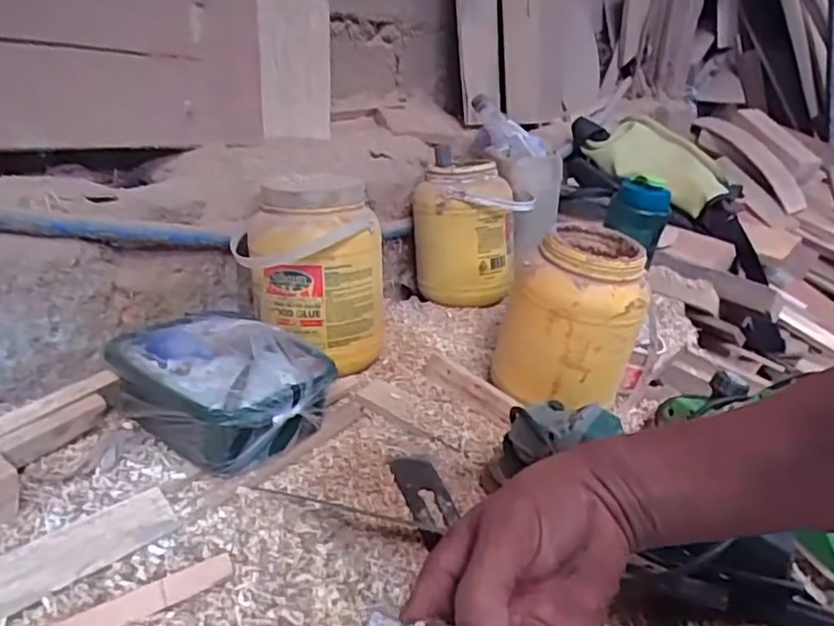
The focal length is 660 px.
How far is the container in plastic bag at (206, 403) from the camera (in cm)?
66.0
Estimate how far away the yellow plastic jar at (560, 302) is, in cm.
79.4
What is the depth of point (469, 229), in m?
0.993
